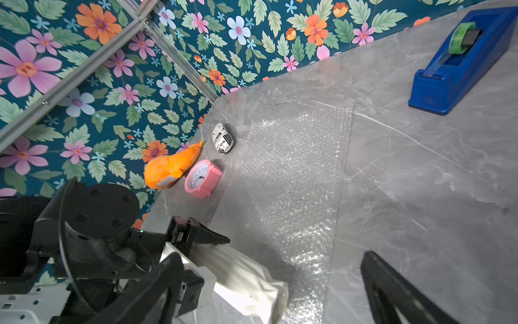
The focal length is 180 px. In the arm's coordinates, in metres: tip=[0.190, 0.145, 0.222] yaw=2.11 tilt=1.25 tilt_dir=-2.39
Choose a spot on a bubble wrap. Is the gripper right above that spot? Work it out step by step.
Bubble wrap: at (278, 208)
Spot straight below the gripper: (356, 303)
Gap right in the image ~ -0.106 m
Gap up in the image ~ 0.150 m
Image right, in the arm's axes = (cos(yaw), sin(yaw)) = (cos(2.11), sin(2.11)) = (-0.513, 0.858)
Image up, in the arm's axes = (-sin(yaw), cos(yaw)) = (-0.858, -0.513)
Move = gap right * image right + gap up * image up = -0.106 * (-0.513, 0.858) + 0.150 * (-0.858, -0.513) = (-0.074, -0.168) m
New position = tip + move = (0.190, 0.145) + (-0.074, -0.168) = (0.116, -0.023) m
Distance to move = sqrt((-0.074)**2 + (-0.168)**2) = 0.184 m
Lined up (within 0.02 m)? 0.184 >= 0.02, so no
